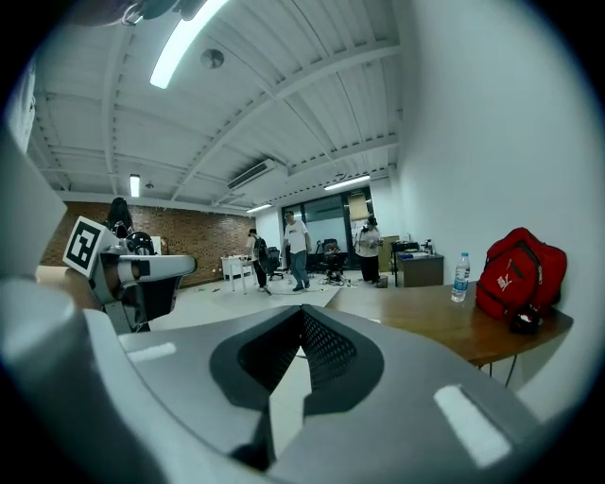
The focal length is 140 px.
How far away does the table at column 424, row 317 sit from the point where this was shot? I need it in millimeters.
The depth is 408 mm.
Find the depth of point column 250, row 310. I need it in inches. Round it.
Point column 250, row 310 sits about 86 in away.
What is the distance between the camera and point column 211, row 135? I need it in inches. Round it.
Approximately 71 in.
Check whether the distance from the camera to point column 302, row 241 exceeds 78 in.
yes
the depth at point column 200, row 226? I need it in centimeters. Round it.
I'd say 422 cm.
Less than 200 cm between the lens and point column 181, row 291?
no
